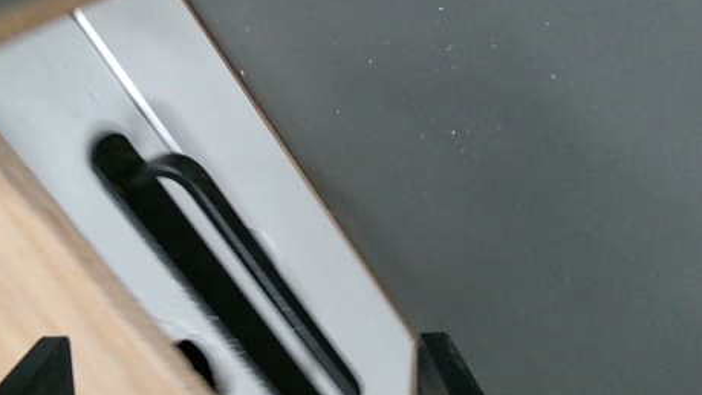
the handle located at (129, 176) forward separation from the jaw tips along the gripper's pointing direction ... 9.7 cm.
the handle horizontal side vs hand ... Left.
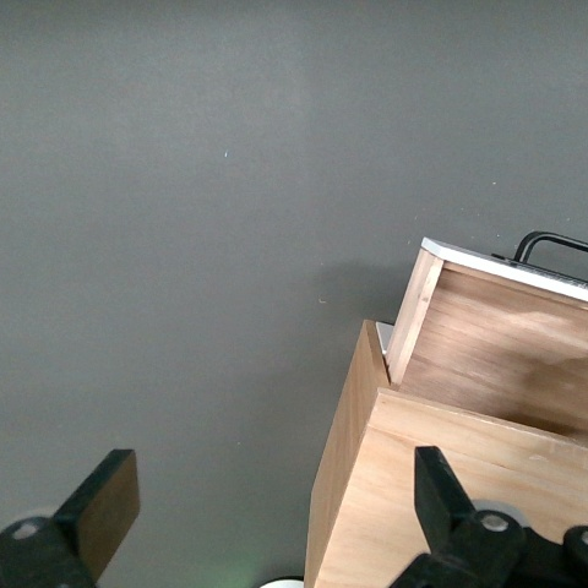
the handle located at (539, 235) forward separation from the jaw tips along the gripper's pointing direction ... 24.2 cm.
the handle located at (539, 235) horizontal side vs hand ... Right.
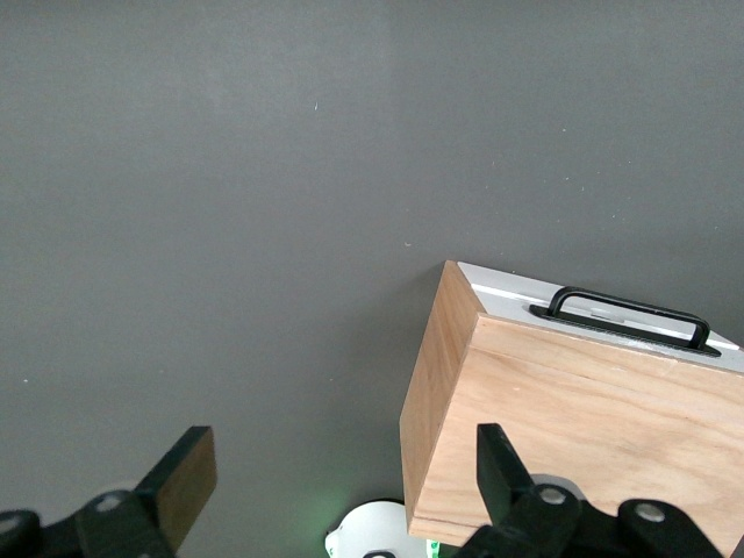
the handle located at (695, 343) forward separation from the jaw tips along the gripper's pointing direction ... 29.1 cm.
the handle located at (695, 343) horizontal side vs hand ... Right.
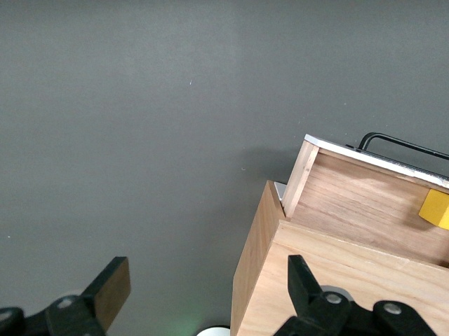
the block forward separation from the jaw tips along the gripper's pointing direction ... 25.1 cm.
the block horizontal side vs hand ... Right.
